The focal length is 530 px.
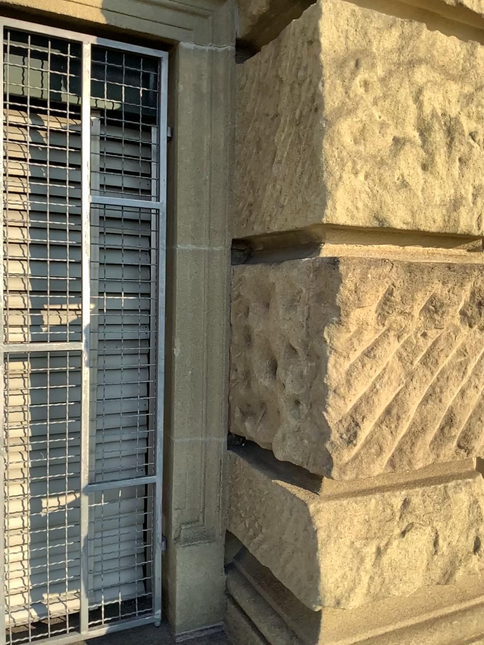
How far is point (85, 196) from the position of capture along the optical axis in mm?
1323

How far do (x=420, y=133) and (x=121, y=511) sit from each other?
4.09 ft

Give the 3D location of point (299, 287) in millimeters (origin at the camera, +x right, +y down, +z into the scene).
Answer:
(123, -59, 1110)

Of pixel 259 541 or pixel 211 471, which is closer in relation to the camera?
pixel 259 541

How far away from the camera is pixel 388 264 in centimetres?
106

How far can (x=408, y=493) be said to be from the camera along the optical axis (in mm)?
1170

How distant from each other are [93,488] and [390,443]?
832 millimetres

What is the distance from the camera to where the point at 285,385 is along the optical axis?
1.17m

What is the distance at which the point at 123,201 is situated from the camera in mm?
1438

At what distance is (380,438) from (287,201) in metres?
0.53

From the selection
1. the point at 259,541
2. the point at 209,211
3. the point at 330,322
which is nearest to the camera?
the point at 330,322

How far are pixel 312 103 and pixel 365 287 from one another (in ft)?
1.25

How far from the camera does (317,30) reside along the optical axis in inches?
41.3

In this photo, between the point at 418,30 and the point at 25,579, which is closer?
the point at 418,30

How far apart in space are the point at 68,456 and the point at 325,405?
760 mm

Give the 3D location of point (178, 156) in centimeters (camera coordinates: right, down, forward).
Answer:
(-16, -42, 139)

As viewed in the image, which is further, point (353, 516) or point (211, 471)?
point (211, 471)

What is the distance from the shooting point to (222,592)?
56.3 inches

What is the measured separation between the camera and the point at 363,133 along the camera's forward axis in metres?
1.06

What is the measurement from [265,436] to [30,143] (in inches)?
36.3

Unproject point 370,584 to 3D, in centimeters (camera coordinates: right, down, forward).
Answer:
(27, 55, 110)

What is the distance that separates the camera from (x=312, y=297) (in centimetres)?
108

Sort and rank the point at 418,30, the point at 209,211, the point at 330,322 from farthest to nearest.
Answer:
1. the point at 209,211
2. the point at 418,30
3. the point at 330,322
